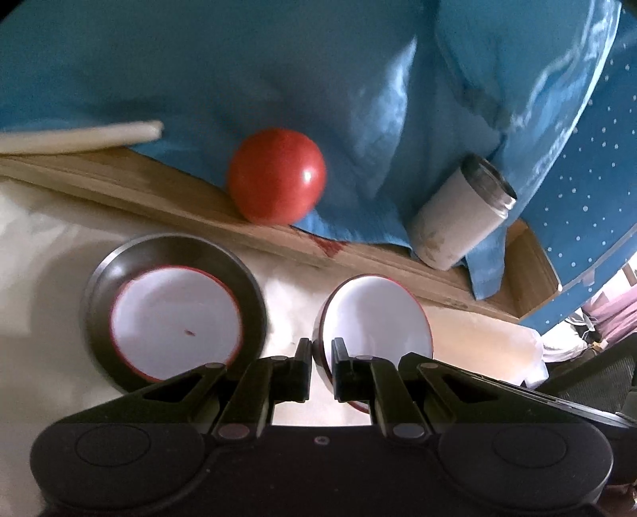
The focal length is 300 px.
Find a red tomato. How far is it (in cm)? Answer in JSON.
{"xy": [276, 177], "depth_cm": 18.1}
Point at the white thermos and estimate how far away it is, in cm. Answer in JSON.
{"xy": [457, 216], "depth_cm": 24.1}
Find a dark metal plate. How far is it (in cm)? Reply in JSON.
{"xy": [99, 294], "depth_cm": 15.2}
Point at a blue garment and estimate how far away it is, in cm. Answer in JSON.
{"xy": [278, 67], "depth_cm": 16.7}
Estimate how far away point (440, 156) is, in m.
0.248
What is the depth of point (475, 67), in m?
0.094
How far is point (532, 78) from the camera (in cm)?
7.8
